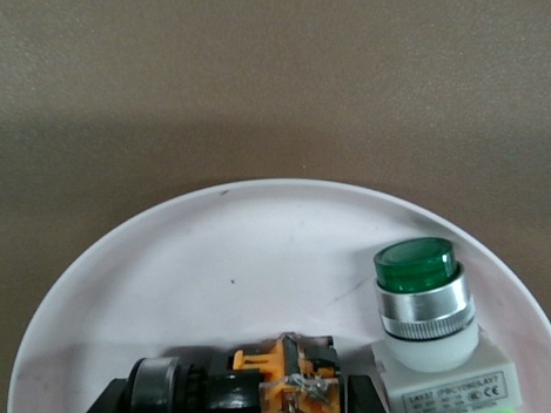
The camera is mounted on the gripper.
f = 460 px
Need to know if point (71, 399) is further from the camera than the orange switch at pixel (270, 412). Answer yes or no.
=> Yes.
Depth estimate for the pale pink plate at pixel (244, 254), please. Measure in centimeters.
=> 14.7 cm.
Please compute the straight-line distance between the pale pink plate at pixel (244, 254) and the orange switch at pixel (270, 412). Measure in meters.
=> 0.049 m.
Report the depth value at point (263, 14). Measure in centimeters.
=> 13.6 cm.
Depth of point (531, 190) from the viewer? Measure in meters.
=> 0.144 m.
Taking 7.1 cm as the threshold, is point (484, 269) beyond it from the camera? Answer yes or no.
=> Yes.
